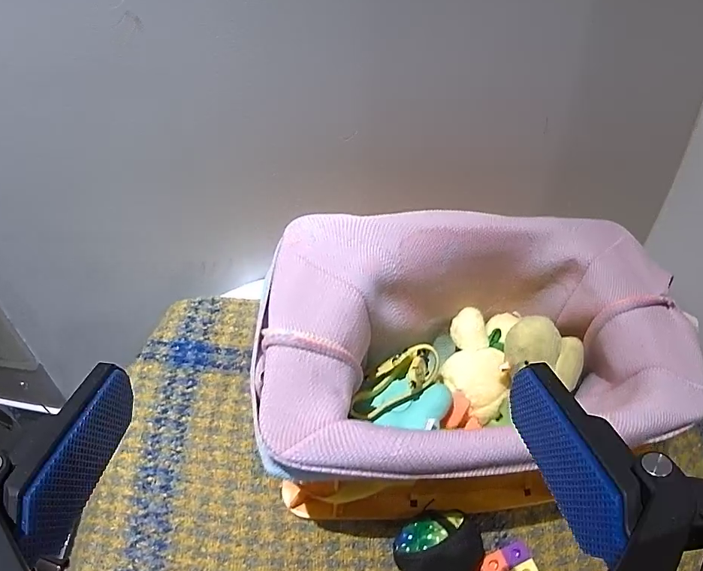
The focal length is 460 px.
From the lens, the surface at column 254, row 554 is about 304 millimetres away.
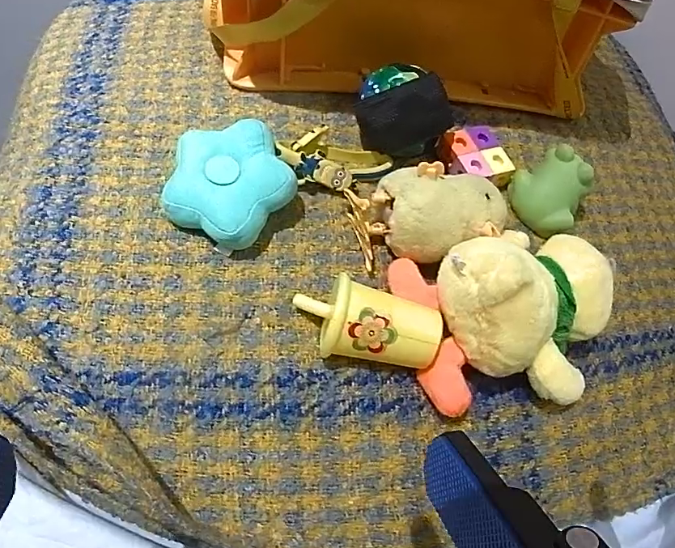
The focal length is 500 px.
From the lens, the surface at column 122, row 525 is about 180 millimetres away.
